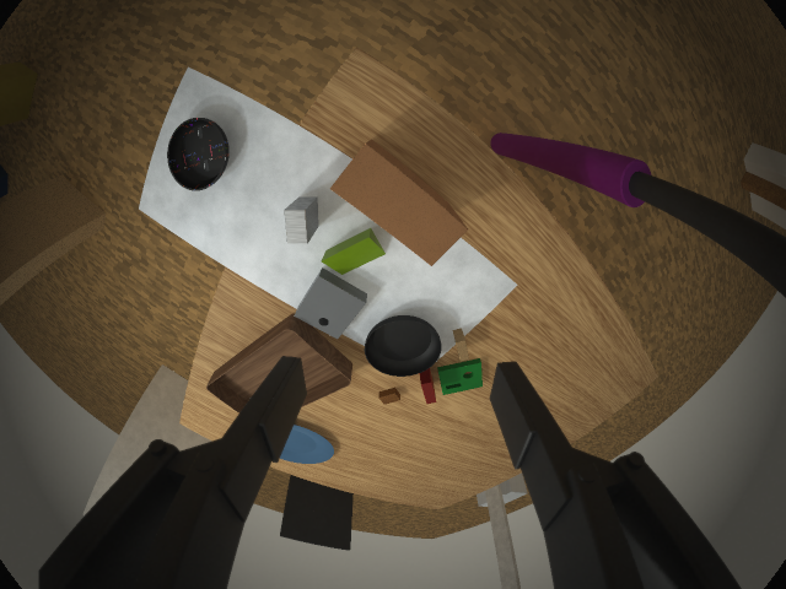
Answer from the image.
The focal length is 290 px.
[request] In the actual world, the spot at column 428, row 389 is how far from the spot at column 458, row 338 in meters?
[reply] Approx. 0.123 m.
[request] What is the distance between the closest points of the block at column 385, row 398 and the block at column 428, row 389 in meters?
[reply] Approx. 0.062 m.
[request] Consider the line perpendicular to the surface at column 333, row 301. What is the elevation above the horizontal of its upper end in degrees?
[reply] Approx. 90 degrees.
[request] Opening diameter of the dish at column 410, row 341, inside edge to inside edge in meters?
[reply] Approx. 0.139 m.
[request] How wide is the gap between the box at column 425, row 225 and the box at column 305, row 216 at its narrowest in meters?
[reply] Approx. 0.054 m.
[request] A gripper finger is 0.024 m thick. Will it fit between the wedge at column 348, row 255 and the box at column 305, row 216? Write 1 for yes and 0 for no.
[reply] 1
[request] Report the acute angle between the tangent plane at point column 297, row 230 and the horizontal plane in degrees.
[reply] Approx. 0 degrees.
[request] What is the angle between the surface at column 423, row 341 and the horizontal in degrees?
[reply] Approx. 1 degree.
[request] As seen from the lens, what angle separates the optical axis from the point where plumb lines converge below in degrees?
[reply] Approx. 32 degrees.
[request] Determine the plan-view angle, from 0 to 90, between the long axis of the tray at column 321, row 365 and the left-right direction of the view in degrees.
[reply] Approx. 35 degrees.
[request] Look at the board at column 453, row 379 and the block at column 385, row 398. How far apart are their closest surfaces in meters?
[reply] Approx. 0.095 m.
